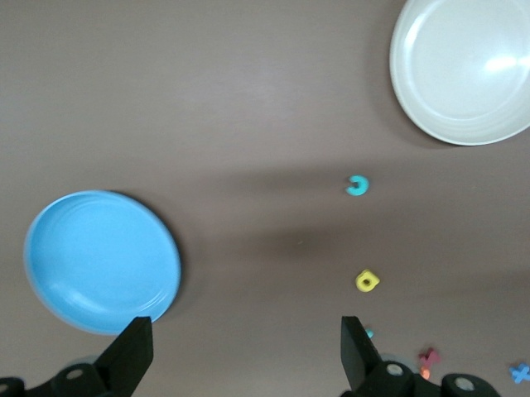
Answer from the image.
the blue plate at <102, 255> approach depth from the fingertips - 263 mm
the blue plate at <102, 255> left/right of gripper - left
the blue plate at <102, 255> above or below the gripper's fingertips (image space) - above
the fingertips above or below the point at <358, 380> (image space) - above
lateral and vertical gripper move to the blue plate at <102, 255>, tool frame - left 213 mm, down 34 mm
